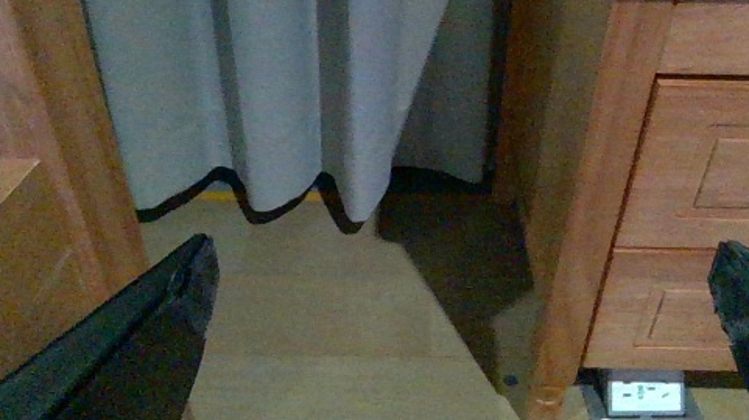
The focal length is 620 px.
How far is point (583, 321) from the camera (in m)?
0.514
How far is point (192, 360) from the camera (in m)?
0.092
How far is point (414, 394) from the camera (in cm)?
65.9
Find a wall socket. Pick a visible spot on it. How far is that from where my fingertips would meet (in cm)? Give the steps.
Where the fingertips would meet: at (460, 262), depth: about 10.2 cm
Wall socket: at (632, 391), depth: about 62.9 cm
Forward = object depth - fingertip depth = 62.9 - 10.2 = 52.7 cm
Right of the fingertips: about 22.2 cm
Down from the fingertips: about 24.3 cm
Distance = sqrt(forward^2 + right^2 + down^2) = sqrt(52.7^2 + 22.2^2 + 24.3^2) = 62.1 cm
